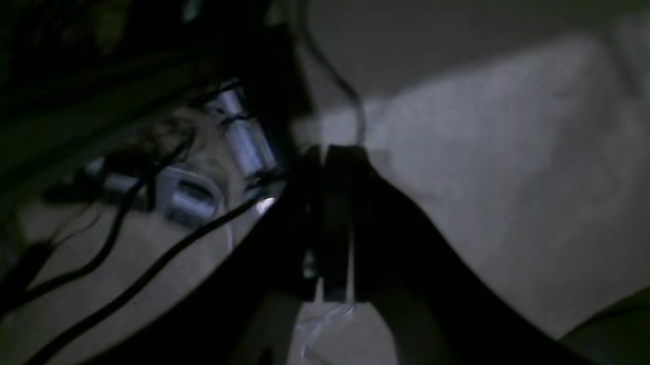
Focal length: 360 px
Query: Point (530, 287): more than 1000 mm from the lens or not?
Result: No
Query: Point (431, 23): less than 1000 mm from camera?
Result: Yes
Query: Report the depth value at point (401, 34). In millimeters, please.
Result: 587 mm
